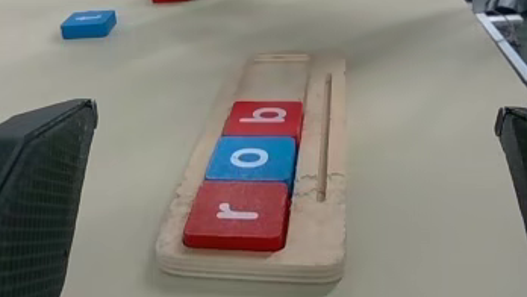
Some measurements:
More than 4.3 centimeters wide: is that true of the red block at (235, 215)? no
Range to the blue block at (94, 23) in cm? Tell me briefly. The range from the camera to the blue block at (94, 23) is 37 centimeters.
